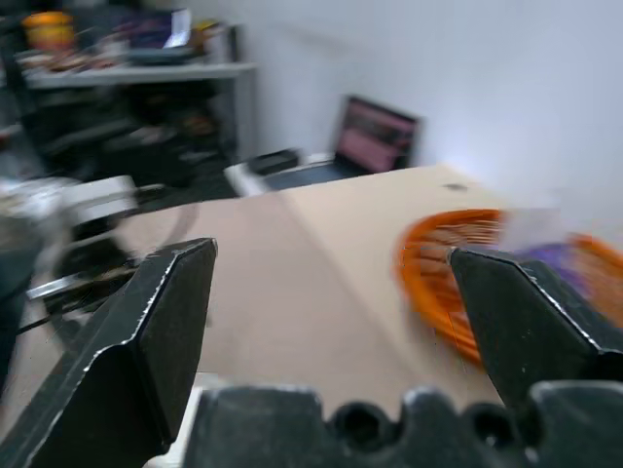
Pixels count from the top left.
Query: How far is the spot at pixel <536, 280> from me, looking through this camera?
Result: 72 mm
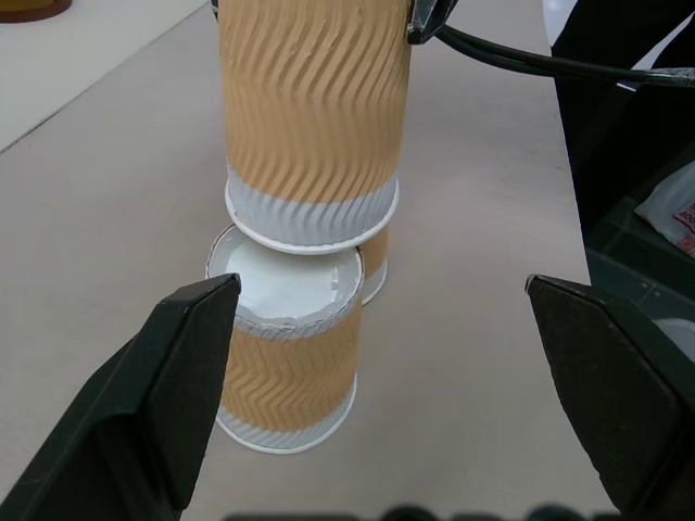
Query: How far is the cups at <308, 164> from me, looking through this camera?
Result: 119 mm
